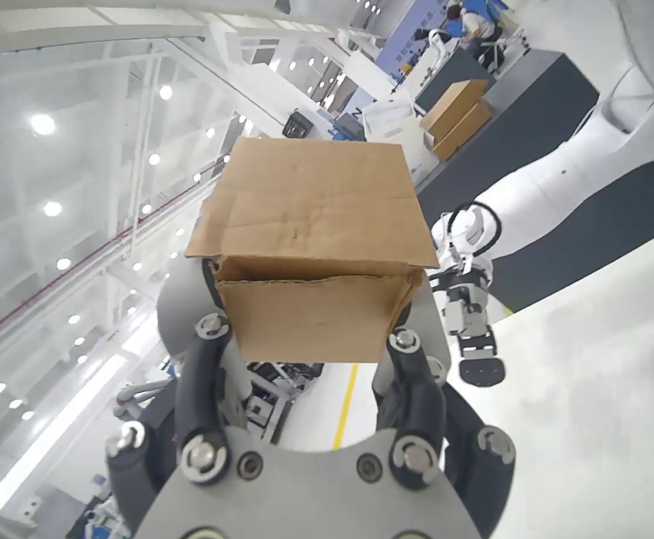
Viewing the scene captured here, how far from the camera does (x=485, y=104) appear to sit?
3.547 feet

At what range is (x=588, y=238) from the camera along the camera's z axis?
106.9cm

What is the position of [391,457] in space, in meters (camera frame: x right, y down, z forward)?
(0.014, 0.041, 0.060)

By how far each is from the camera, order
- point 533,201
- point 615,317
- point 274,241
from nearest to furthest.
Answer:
point 274,241 → point 533,201 → point 615,317

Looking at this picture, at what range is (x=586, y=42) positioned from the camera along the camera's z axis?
2552 millimetres

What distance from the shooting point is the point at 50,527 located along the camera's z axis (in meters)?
4.337

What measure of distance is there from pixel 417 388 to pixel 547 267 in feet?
4.604

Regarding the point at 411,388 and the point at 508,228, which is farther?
the point at 508,228

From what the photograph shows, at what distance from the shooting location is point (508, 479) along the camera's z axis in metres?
0.066

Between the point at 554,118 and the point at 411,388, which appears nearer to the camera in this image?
the point at 411,388

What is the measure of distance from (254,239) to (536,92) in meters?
1.153

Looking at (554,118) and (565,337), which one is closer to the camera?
(565,337)

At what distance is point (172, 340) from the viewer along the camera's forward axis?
86 mm

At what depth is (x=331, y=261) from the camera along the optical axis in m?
0.098

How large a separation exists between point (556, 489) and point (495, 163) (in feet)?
3.170

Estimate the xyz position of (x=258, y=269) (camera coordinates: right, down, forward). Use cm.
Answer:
(-2.5, 0.0, 10.2)

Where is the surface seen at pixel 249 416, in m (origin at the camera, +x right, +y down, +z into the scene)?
(-0.824, 1.578, 2.926)

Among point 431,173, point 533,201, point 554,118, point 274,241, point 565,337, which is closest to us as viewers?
point 274,241

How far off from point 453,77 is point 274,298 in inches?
140.48

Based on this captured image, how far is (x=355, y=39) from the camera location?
639.5cm

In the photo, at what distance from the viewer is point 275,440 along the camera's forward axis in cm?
299.8

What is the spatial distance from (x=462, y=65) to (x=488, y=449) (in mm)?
3621

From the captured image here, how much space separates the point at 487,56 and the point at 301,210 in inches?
207.10
